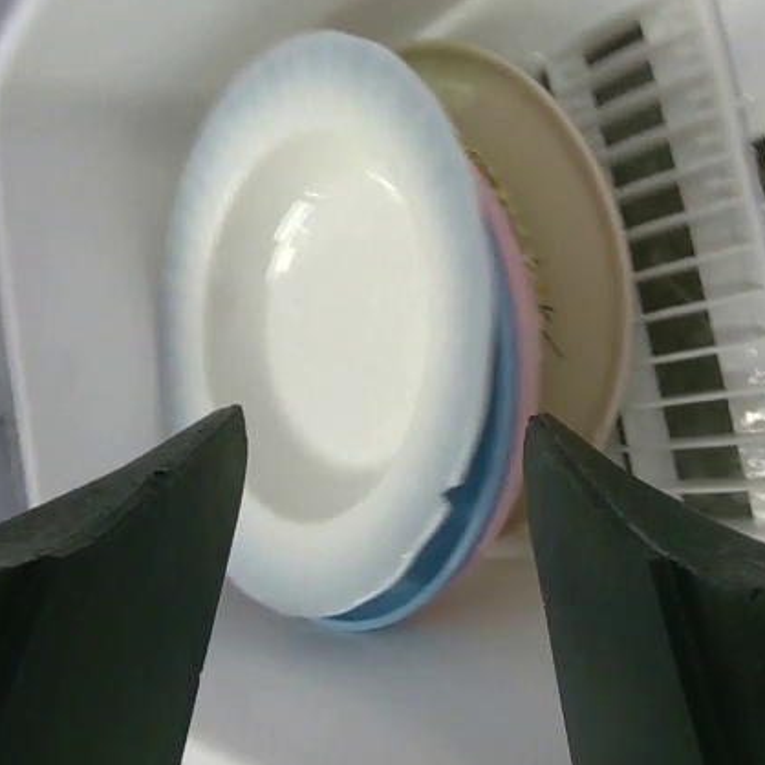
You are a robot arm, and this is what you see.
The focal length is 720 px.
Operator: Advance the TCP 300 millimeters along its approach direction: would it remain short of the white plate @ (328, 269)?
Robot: No.
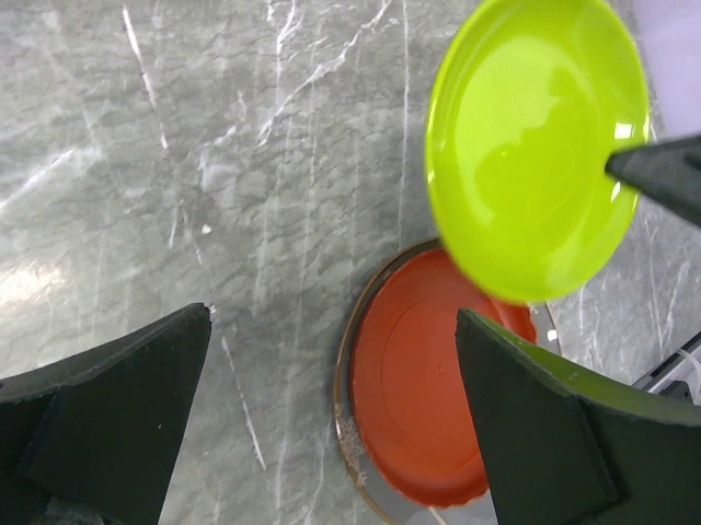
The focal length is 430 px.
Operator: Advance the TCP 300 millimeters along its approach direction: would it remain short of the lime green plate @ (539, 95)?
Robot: No.
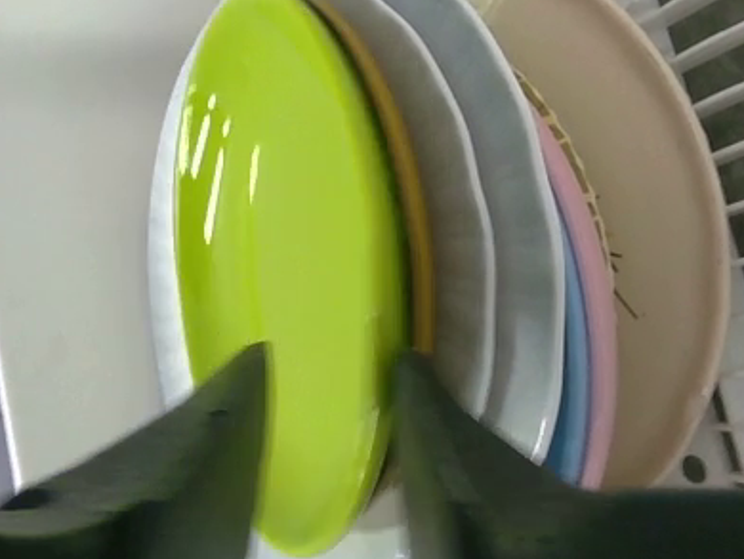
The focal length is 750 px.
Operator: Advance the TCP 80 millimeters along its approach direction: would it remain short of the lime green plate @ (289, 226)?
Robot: No.
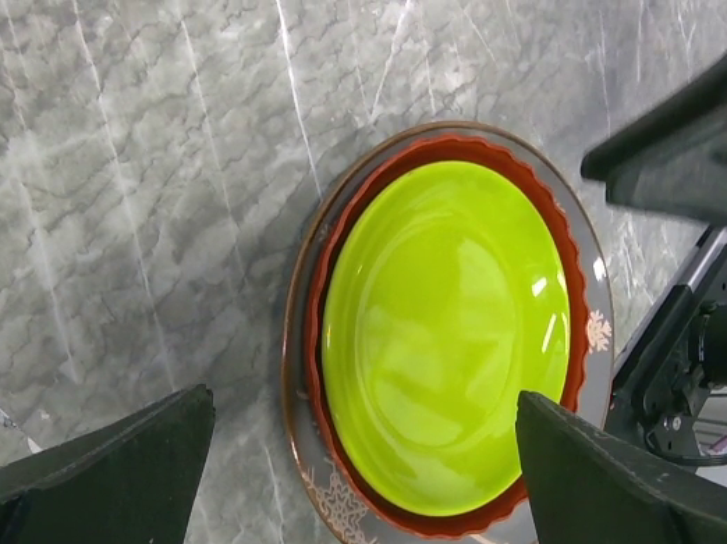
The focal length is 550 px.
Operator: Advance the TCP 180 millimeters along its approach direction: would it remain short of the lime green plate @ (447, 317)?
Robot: No.
